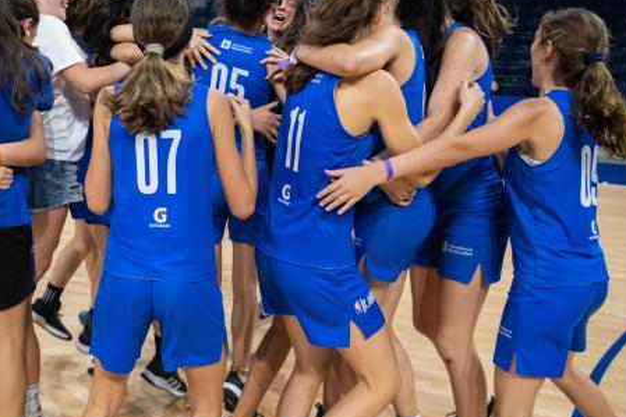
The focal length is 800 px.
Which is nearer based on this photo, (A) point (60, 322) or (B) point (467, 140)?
(B) point (467, 140)

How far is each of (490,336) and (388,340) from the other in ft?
7.27

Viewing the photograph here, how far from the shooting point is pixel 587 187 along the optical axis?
244 cm

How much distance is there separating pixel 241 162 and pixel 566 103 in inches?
37.1

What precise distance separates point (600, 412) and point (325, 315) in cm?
119

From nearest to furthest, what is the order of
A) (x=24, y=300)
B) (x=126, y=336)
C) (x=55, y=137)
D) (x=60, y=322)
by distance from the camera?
(x=126, y=336) < (x=24, y=300) < (x=55, y=137) < (x=60, y=322)

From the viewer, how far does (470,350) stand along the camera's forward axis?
281 cm

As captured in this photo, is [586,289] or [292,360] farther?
[292,360]

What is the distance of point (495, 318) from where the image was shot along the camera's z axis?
4837 millimetres

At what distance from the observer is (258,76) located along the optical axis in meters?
3.01

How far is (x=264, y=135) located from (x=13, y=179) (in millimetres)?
942

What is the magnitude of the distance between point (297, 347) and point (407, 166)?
657 mm

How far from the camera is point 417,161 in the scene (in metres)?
2.38

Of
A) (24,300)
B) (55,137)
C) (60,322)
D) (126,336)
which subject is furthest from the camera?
(60,322)

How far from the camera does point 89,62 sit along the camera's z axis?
11.1 feet

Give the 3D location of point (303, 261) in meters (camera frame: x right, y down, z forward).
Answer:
(-0.03, 0.15, 2.33)

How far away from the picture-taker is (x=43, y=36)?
9.95 ft

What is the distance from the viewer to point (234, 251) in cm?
353

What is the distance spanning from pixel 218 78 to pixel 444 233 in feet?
3.27

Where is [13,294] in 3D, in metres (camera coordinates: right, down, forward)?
(-0.97, 0.28, 2.51)

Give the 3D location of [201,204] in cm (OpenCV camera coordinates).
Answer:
(-31, -1, 221)

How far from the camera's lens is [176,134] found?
2143mm

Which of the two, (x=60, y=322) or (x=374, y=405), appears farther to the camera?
(x=60, y=322)
